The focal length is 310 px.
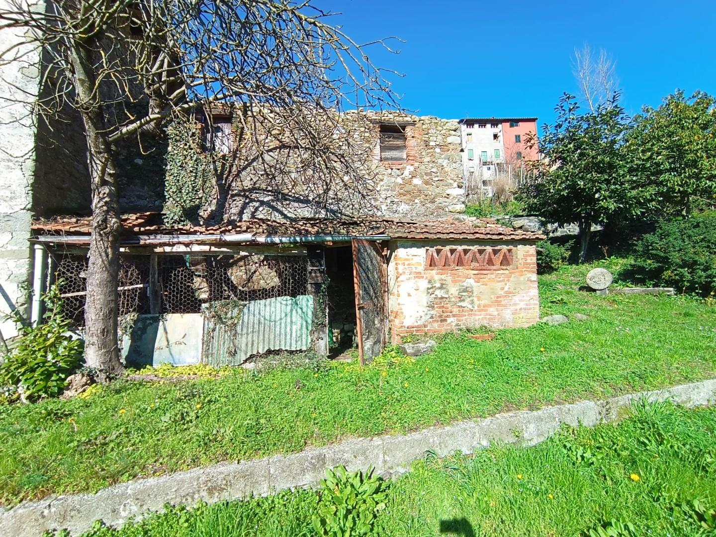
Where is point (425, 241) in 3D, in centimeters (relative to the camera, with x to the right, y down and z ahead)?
(141, -56, 647)

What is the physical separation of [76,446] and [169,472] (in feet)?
3.48

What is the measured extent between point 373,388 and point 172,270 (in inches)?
174

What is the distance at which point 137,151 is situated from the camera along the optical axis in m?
7.77

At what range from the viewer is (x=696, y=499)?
2604 mm

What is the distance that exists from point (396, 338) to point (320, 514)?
400cm

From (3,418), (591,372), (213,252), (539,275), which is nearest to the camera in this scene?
(3,418)

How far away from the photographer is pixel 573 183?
11.3 metres

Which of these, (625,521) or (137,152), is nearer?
(625,521)

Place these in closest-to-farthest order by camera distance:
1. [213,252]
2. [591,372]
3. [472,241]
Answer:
[591,372], [213,252], [472,241]

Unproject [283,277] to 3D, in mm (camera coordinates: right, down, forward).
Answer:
(-1447, 179, 6059)

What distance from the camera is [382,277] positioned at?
20.9 ft

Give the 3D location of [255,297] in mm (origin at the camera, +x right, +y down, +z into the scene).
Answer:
(-2027, 564, 6145)

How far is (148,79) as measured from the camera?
466 cm

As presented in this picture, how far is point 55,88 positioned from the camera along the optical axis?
568 centimetres

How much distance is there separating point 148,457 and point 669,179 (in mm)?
15721

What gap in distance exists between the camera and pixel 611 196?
10.9m

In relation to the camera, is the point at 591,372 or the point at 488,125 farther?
the point at 488,125

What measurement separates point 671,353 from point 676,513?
11.7 ft

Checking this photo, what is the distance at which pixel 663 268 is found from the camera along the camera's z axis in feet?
29.6

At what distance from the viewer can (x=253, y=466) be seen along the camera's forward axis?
9.04ft

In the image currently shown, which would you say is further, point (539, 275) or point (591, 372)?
point (539, 275)

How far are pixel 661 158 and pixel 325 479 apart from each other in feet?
48.0
